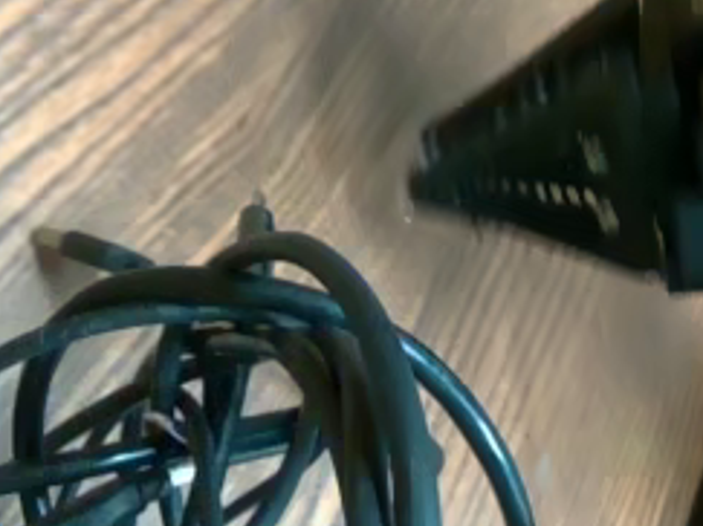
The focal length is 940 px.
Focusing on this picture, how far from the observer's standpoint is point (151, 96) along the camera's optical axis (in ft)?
0.907

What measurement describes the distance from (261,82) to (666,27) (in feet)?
0.405

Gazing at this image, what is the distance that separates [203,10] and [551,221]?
0.122 meters

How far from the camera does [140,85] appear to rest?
0.899 ft

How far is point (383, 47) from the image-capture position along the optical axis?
0.342 metres

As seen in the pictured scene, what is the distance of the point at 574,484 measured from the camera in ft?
1.261

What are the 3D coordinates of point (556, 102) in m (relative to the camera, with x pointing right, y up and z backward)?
(0.058, 0.044, -0.265)

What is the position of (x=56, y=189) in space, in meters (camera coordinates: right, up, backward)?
(-0.076, 0.019, -0.253)

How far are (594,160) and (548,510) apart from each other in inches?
6.67

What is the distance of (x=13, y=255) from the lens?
0.243m

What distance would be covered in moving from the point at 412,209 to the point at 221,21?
9.3cm

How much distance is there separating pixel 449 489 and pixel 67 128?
0.178m

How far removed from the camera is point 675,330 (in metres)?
0.455

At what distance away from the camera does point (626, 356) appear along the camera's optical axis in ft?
1.387

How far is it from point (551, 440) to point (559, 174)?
0.146m

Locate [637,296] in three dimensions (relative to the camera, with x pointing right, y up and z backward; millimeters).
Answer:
(135, -16, -434)

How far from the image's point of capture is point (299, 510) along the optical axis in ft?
0.948

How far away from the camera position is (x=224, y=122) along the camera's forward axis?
291mm
